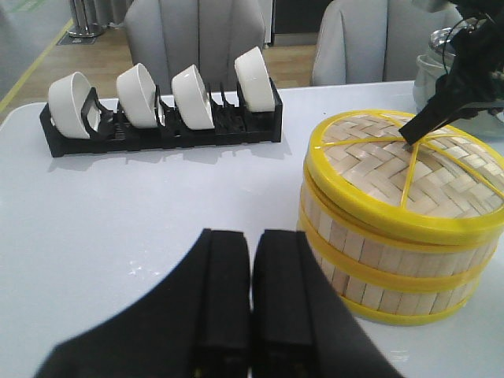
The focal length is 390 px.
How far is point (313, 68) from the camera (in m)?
0.968
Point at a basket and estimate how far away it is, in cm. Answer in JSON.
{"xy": [402, 220], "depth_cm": 33.9}
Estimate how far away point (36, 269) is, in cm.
46.8
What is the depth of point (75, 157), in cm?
66.5
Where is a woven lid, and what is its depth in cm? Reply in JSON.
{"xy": [431, 192], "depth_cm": 36.2}
